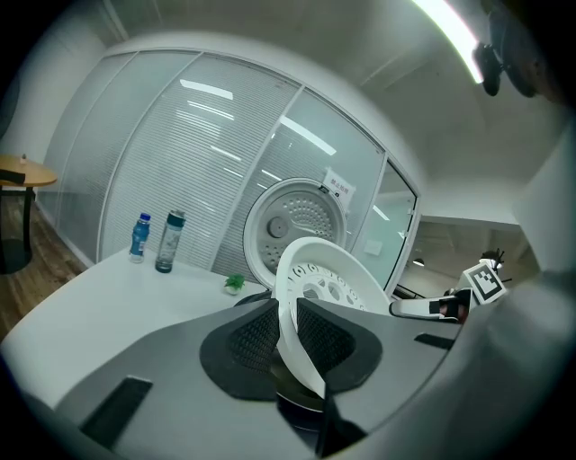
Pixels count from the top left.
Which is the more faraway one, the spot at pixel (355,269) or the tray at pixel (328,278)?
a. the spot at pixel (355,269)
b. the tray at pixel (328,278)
a. the spot at pixel (355,269)
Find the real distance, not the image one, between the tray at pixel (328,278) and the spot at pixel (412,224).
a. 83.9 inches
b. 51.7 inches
a. 83.9 inches
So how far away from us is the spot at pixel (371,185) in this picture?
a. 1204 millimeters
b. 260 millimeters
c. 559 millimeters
a. 1204 millimeters
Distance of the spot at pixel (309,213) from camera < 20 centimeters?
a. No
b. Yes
a. No
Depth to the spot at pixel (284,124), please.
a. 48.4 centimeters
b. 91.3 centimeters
b. 91.3 centimeters
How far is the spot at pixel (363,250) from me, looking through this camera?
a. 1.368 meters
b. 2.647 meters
a. 1.368 meters
